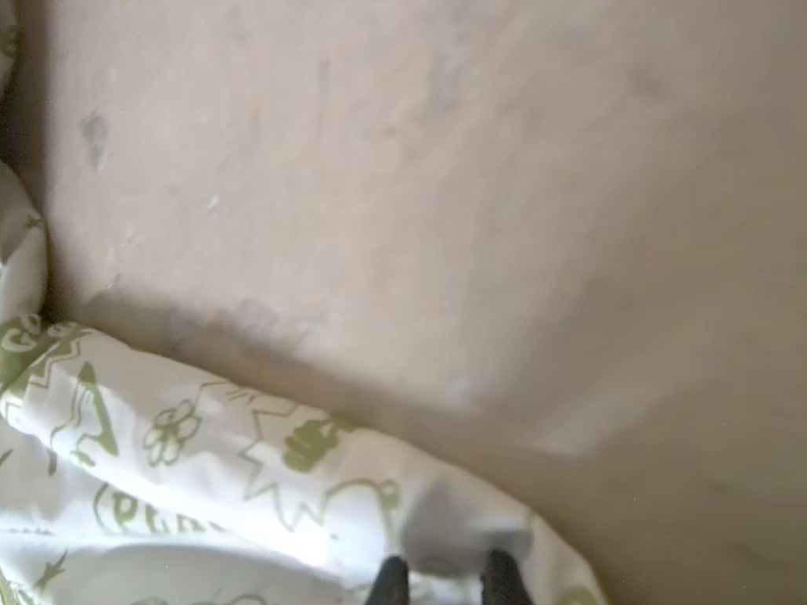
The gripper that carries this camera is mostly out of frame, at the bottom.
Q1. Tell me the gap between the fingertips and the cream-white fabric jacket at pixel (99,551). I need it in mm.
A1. 122 mm

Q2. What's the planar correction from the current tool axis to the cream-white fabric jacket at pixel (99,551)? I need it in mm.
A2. 103 mm to the left and 48 mm down

